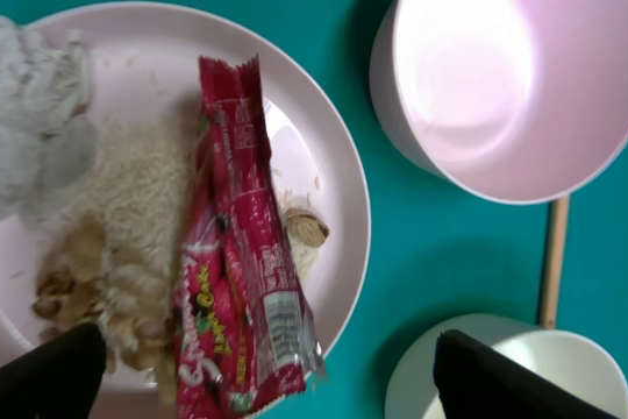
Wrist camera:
To touch the red wrapper seen at 250,350, the robot must shift its gripper 7 mm left, 47 mm down and 43 mm forward.
To touch the bowl seen at 506,80, the robot must shift its gripper 123 mm right, 47 mm up and 134 mm forward.
